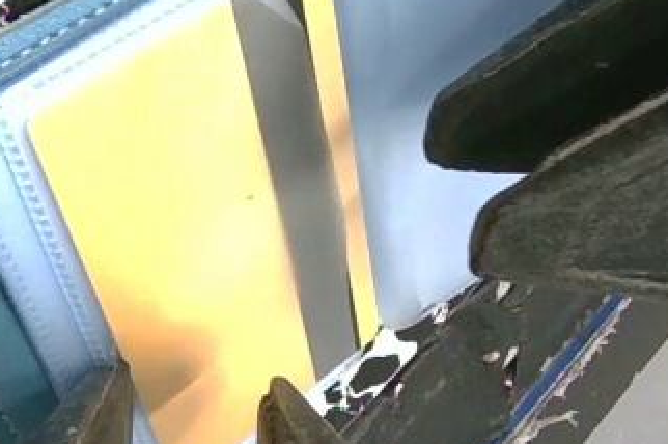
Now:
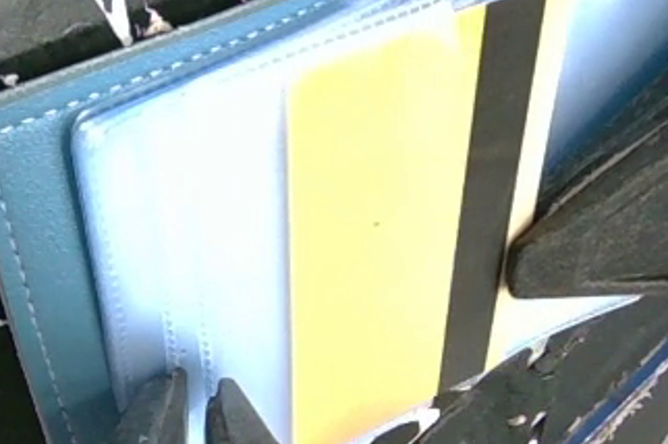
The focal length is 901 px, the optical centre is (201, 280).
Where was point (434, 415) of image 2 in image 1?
[411, 350]
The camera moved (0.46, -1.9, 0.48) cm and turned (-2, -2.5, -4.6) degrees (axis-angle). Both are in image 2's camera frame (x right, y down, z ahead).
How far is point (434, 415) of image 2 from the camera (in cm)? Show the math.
Match in image 1: (411, 350)
Lens distortion: small
Without the rotation = (411, 350) rotated by (2, 2.5, 4.6) degrees = (447, 337)
Shift in y = 337 - 415 = -78 px
Pixels from centre = 337 - 280 = 57 px
Depth = (focal length * move down - pixels from centre * move ahead) / shift = (901 * (-1.9) - 57 * 0.48) / (-78) = (-1711.9 - 27.36) / (-78) = -1739.26 / (-78) = 22.3 cm
